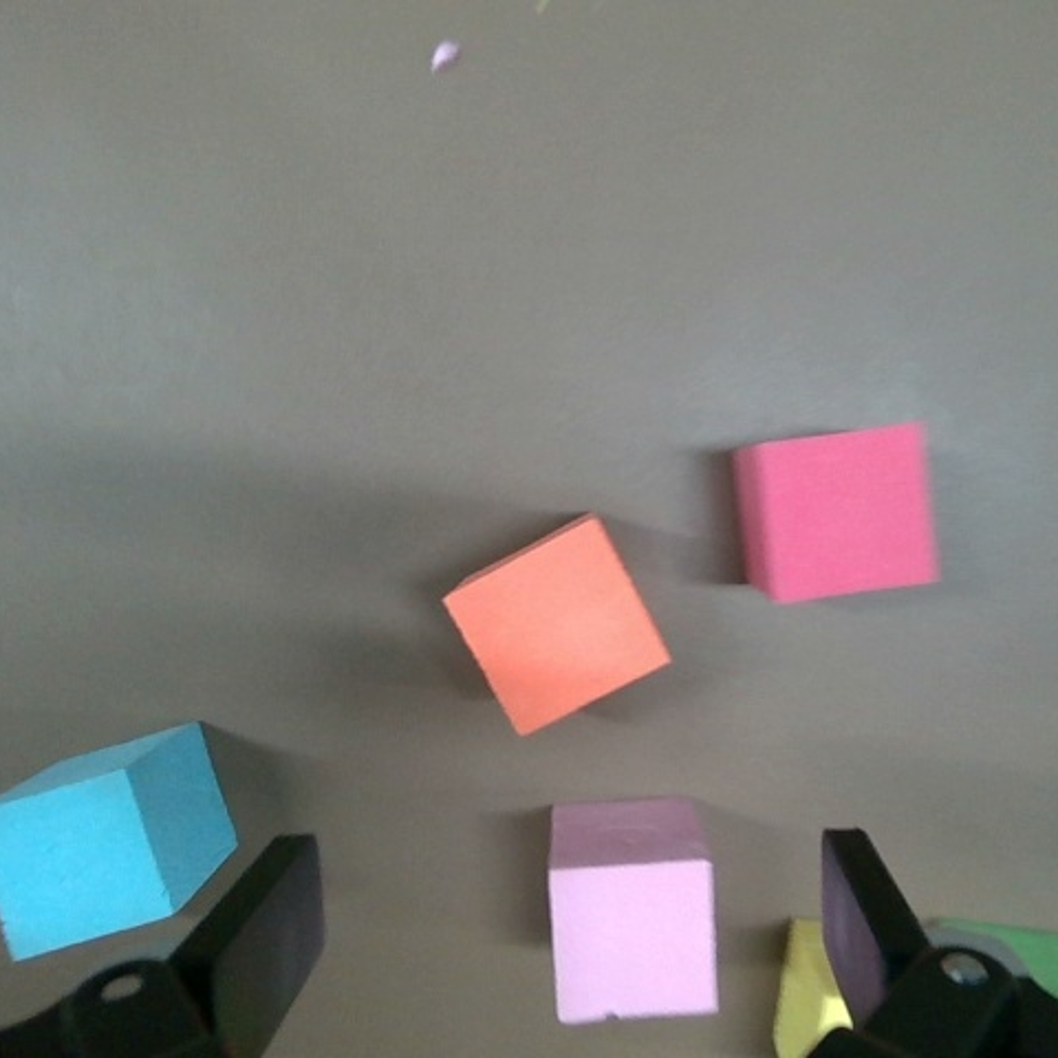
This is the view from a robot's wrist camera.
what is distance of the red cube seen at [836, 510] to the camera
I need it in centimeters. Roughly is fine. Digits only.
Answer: 31
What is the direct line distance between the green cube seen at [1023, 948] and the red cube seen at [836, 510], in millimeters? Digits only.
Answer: 217
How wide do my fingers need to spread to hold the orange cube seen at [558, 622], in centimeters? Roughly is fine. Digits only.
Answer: 6
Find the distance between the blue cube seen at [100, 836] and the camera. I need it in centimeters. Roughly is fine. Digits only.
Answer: 31
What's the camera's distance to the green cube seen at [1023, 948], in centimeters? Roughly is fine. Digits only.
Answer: 36
